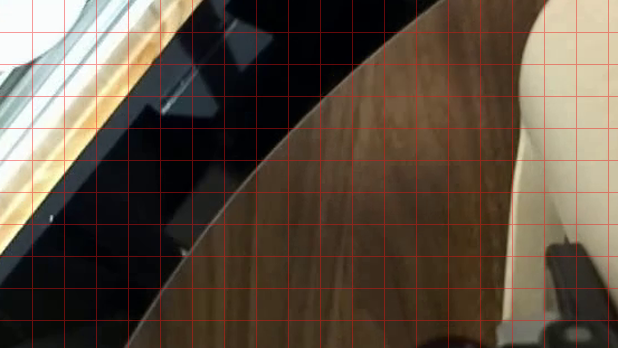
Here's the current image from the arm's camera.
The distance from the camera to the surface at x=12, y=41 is 486 millimeters.
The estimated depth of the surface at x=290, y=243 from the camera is 262 millimeters.
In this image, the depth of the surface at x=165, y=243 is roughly 1222 millimeters.
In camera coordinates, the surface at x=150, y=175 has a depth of 1215 millimeters.
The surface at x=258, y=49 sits 780 millimeters from the camera.
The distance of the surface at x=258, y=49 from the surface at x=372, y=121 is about 539 millimeters.
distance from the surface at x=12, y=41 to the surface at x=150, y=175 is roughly 735 millimeters
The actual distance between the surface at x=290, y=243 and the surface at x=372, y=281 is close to 29 millimeters.
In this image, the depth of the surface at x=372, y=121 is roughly 254 millimeters.
